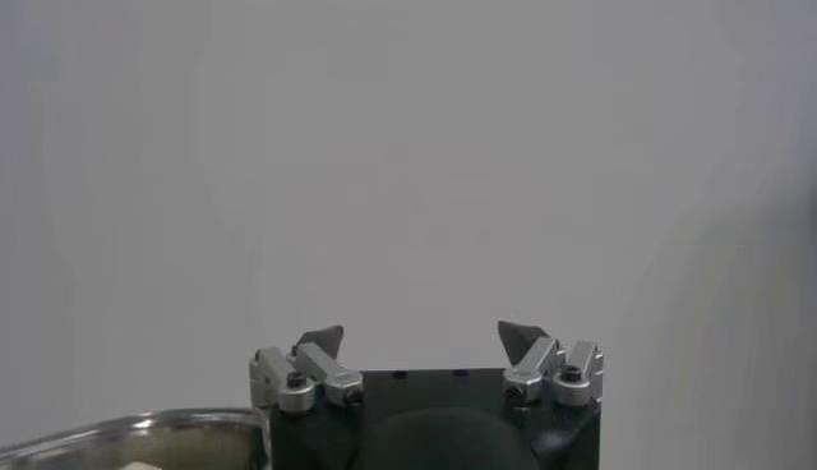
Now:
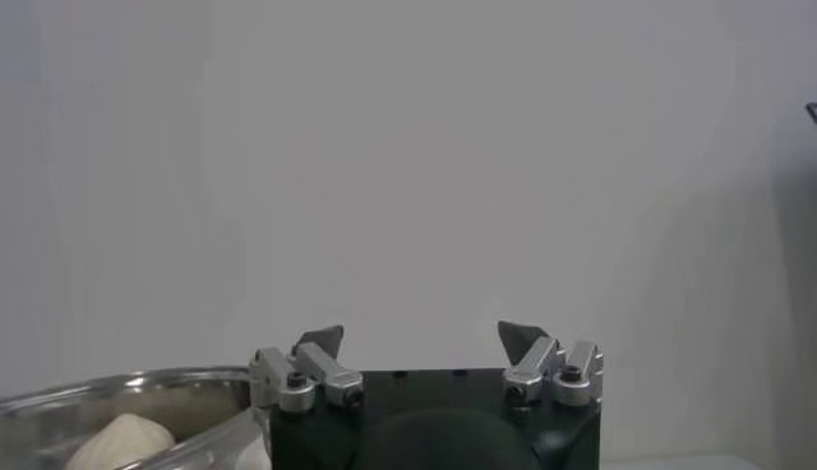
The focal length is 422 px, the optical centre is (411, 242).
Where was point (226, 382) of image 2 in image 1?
[235, 425]
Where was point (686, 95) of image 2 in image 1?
[705, 111]
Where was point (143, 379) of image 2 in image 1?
[151, 421]
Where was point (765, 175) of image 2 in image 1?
[793, 193]
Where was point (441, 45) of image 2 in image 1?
[449, 66]
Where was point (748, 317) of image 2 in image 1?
[779, 342]
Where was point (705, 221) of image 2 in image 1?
[729, 242]
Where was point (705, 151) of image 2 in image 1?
[727, 169]
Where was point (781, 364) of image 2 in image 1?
out of view
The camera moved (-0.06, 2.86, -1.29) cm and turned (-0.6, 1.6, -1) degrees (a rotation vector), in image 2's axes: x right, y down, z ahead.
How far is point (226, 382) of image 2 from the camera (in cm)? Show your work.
Match in image 1: (235, 425)
Lens distortion: small
With the camera's turn undone = (235, 425) rotated by (0.6, -1.6, 1) degrees = (219, 419)
Disparity in y = 419 - 382 = 37 px
Pixels from centre = 419 - 242 = 177 px
Depth = (focal length · move down - pixels from centre · move ahead) / disparity = (422 · 2.86 - 177 · (-1.29)) / 37 = (1206.92 - (-228.33)) / 37 = 1435.25 / 37 = 38.8 cm
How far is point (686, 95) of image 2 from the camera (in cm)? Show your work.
Match in image 1: (705, 111)
Lens distortion: small
With the camera's turn undone = (705, 111) rotated by (0.6, -1.6, 1) degrees = (691, 114)
Disparity in y = 114 - 95 = 19 px
Pixels from centre = 114 - 242 = -128 px
Depth = (focal length · move down - pixels from centre · move ahead) / disparity = (422 · 2.86 - (-128) · (-1.29)) / 19 = (1206.92 - 165.12) / 19 = 1041.8 / 19 = 54.8 cm
